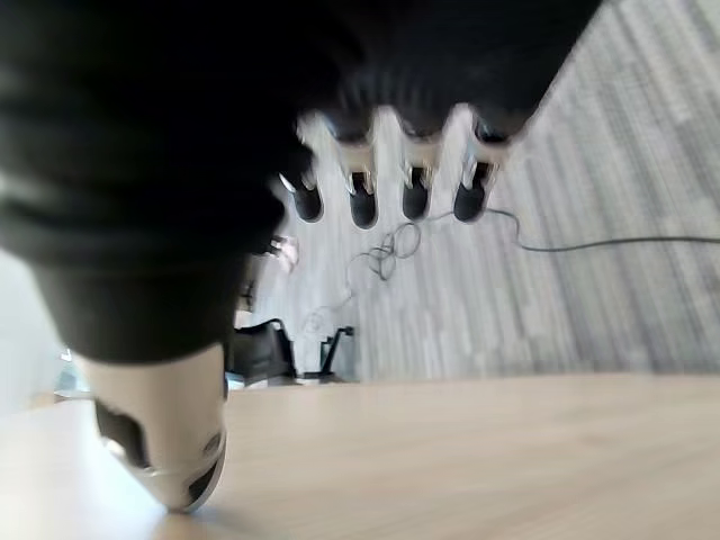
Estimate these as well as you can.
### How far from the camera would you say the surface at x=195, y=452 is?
8.2 centimetres.

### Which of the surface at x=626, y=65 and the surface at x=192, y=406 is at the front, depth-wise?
The surface at x=192, y=406.

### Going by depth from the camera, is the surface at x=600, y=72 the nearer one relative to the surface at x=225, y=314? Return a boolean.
False

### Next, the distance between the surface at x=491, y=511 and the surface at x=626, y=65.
92.9 centimetres.

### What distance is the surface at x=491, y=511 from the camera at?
12.4 centimetres.

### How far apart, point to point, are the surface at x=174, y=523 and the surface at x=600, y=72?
101.6 centimetres.

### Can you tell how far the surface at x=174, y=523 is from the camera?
12.4 centimetres.

